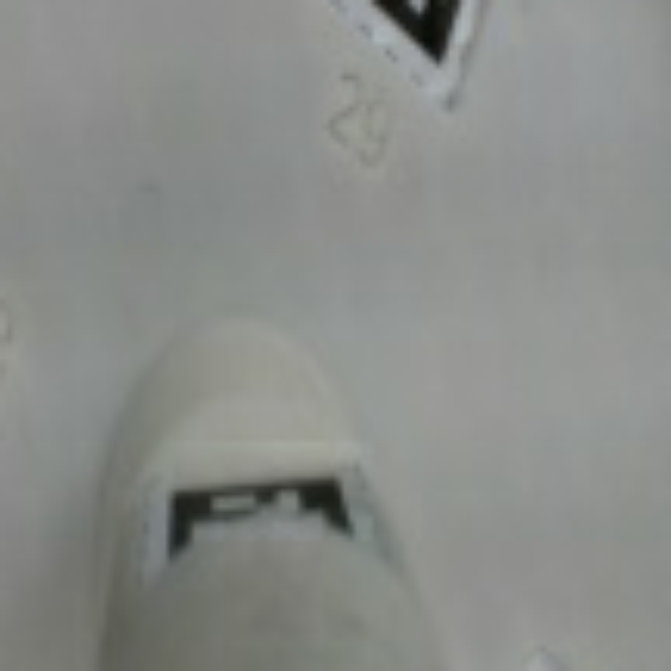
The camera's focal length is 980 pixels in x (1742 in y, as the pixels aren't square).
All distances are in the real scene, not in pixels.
- Between point 524,580 and point 593,524, how far is it? Tell me briefly.
- 0.013 metres
- Find the distance between point 400,27 and the camera. Tell me briefly.
- Approximately 0.154 metres.
- Can you tell how far point 270,332 is from the camera? Tell me briefly.
- Looks like 0.156 metres.
- Camera-to-point 394,127 range? Tell me briefly.
- I'd estimate 0.156 metres.
- From the camera, how far is point 214,239? Tell me briefly.
- That's 0.152 metres.
- Depth to point 469,90, please. Tell me briefly.
- Close to 0.158 metres.
- Let me know whether point 593,524 is farther from the camera than 0.098 metres. Write 1 for yes and 0 for no.
- 1
